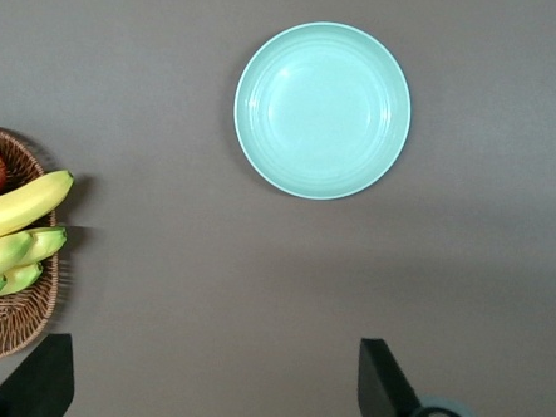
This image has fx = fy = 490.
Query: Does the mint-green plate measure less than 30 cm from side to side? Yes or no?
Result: yes
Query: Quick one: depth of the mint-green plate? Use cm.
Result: 56.7 cm from the camera.
